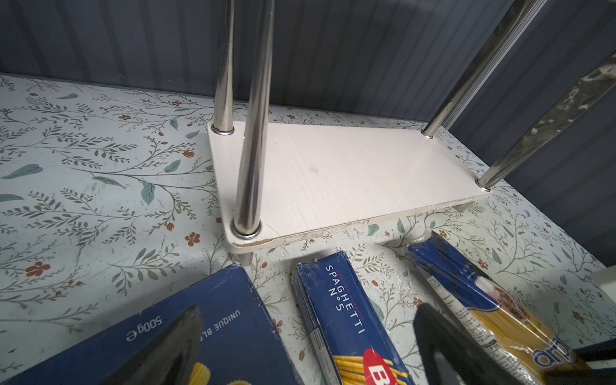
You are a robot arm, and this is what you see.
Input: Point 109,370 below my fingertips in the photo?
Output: Yes.
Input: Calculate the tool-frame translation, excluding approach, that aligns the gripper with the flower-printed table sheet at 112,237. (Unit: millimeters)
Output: Move the gripper 212 mm to the left and 58 mm down.
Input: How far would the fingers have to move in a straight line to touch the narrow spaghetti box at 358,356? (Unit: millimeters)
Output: Roughly 136 mm.
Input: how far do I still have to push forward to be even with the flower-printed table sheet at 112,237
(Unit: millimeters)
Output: Roughly 132 mm.
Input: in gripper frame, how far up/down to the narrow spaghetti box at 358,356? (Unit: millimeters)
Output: In the gripper's own frame, the vertical correction needed to align with the narrow spaghetti box at 358,356 is 119 mm down.
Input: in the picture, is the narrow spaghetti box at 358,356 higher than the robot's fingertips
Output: No.
